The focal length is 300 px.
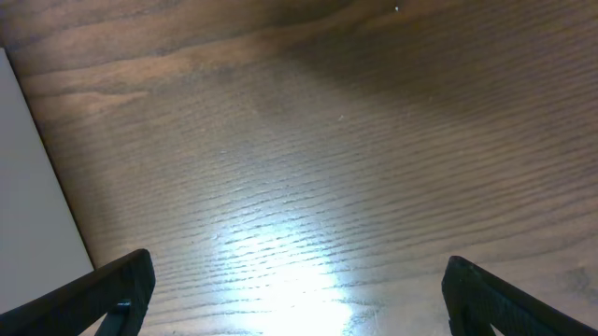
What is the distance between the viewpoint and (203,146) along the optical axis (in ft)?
0.649

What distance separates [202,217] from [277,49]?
0.396ft

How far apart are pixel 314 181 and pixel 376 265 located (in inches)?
2.79

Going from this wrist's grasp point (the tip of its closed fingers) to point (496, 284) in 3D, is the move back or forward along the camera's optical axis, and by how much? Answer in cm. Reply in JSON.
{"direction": "back", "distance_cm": 2.1}

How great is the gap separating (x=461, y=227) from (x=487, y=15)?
129 millimetres

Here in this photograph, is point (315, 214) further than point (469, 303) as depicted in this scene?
Yes

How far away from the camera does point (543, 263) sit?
0.196 meters

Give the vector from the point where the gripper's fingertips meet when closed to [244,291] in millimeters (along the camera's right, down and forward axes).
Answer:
(-36, 53, 118)

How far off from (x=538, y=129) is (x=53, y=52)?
30.9 cm

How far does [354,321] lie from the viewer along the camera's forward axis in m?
0.211

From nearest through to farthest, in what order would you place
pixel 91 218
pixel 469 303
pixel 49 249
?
pixel 469 303, pixel 49 249, pixel 91 218

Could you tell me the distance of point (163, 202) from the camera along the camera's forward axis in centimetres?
20.6

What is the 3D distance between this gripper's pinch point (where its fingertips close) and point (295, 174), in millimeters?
107

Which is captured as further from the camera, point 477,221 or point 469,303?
point 477,221

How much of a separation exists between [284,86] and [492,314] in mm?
154

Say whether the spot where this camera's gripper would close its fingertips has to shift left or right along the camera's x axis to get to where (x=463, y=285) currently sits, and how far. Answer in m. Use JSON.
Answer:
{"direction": "right", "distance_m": 0.047}

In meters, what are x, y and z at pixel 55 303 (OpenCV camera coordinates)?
(-0.051, 0.029, 0.063)

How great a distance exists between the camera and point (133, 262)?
0.088 meters

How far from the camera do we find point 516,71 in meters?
0.178

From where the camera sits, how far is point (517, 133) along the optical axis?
184 mm

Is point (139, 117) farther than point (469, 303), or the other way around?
point (139, 117)

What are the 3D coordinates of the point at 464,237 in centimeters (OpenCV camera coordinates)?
(11.0, 4.6, 19.6)

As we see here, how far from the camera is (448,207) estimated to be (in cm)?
19.4

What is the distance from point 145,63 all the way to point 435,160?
0.635ft

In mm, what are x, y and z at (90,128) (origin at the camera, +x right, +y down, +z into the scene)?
(-138, -26, 201)

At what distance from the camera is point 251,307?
0.214 meters

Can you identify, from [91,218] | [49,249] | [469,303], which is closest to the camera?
[469,303]
